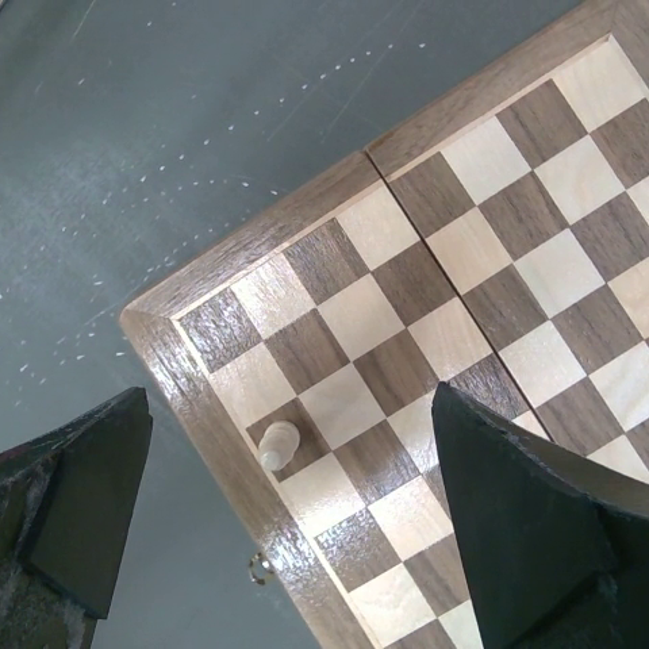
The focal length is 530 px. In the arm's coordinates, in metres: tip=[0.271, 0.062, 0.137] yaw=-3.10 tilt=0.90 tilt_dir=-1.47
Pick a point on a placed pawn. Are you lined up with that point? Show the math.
Placed pawn: pixel (280, 442)
Spot straight below the gripper: (309, 377)
Error right in the image ≈ -0.011 m
Error up in the image ≈ -0.026 m
Image right, in the arm's axes = (cos(yaw), sin(yaw)) = (cos(-3.10), sin(-3.10)) = (-0.999, -0.042)
Image up, in the arm's axes = (-sin(yaw), cos(yaw)) = (0.042, -0.999)
Move = error right × image right + error up × image up = -0.011 × (-0.999, -0.042) + (-0.026) × (0.042, -0.999) = (0.010, 0.026) m
Goal = tip + move = (0.271, 0.062) + (0.010, 0.026) = (0.281, 0.088) m
Distance to move = √(0.010² + 0.026²) = 0.028 m
Lined up (within 0.02 m)? 0.028 ≥ 0.02, so no
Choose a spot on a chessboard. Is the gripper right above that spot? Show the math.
Chessboard: pixel (526, 249)
Spot straight below the gripper: (309, 377)
Error right in the image ≈ 0.099 m
Error up in the image ≈ 0.060 m
Image right, in the arm's axes = (cos(yaw), sin(yaw)) = (cos(-3.10), sin(-3.10)) = (-0.999, -0.042)
Image up, in the arm's axes = (-sin(yaw), cos(yaw)) = (0.042, -0.999)
Move = error right × image right + error up × image up = 0.099 × (-0.999, -0.042) + 0.060 × (0.042, -0.999) = (-0.096, -0.064) m
Goal = tip + move = (0.271, 0.062) + (-0.096, -0.064) = (0.175, -0.002) m
Distance to move = √((-0.096)² + (-0.064)²) = 0.115 m
Lined up (within 0.02 m)? 0.115 ≥ 0.02, so no
